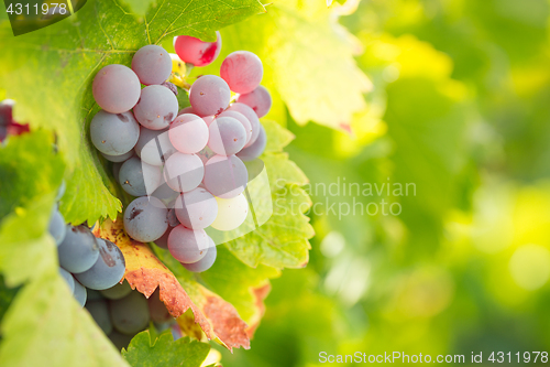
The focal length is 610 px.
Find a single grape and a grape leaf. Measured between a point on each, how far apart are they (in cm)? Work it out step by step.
Single grape: at (105, 267), depth ≈ 17.9 cm
Grape leaf: at (176, 289), depth ≈ 19.4 cm
Difference across the image ≈ 2.1 cm
Depth difference = 19.4 - 17.9 = 1.5 cm
Total distance = √(difference across the image² + depth difference²) = √(2.1² + 1.5²) = 2.6 cm
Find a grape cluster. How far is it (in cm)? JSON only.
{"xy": [183, 143], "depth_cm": 18.8}
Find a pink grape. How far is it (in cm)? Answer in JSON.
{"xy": [113, 132], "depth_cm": 18.0}
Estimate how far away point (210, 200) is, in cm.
19.3
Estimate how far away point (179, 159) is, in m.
0.189
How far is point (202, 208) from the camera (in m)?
0.191
